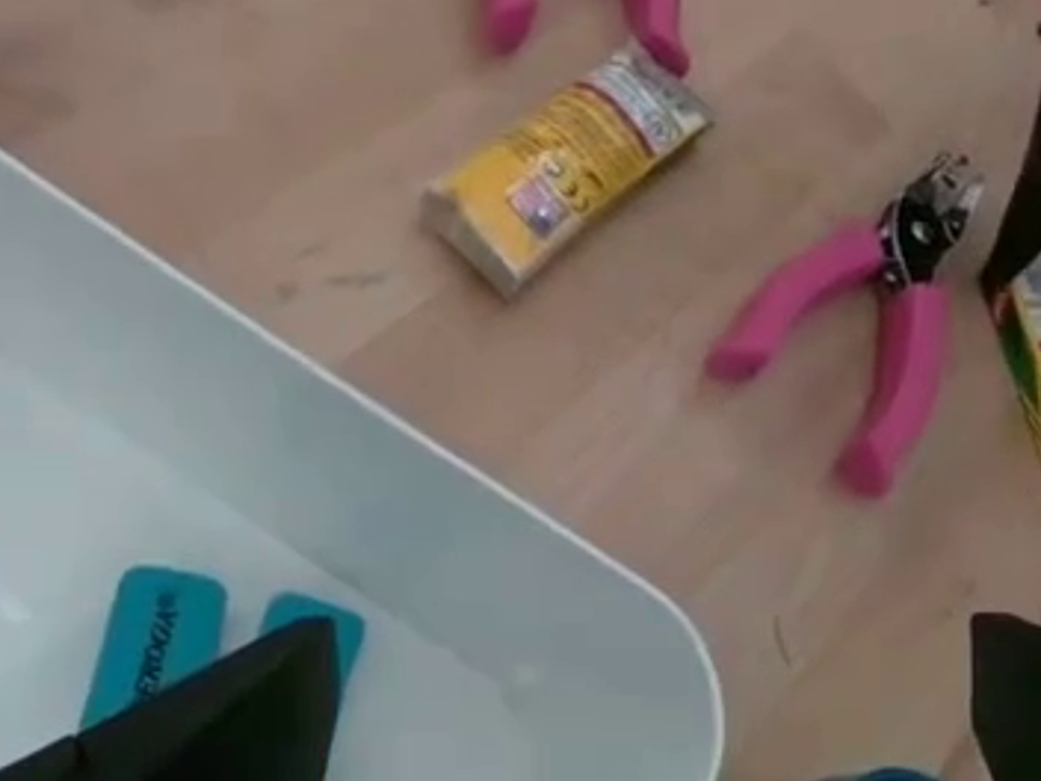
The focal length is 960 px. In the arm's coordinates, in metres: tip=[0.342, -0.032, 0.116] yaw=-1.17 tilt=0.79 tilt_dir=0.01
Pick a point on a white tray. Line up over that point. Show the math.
White tray: pixel (581, 649)
Spot straight below the gripper: (412, 748)
Gap right in the image ~ 0.022 m
Gap up in the image ~ 0.016 m
Image right, in the arm's axes = (cos(yaw), sin(yaw)) = (cos(-1.17), sin(-1.17)) = (0.390, -0.921)
Image up, in the arm's axes = (-sin(yaw), cos(yaw)) = (0.921, 0.390)
Move = gap right * image right + gap up * image up = 0.022 * (0.390, -0.921) + 0.016 * (0.921, 0.390) = (0.023, -0.014) m
Target = tip + move = (0.342, -0.032) + (0.023, -0.014) = (0.365, -0.046) m
Distance to move = sqrt(0.023**2 + (-0.014)**2) = 0.027 m
Lined up already (within 0.02 m)? 0.027 >= 0.02, so no
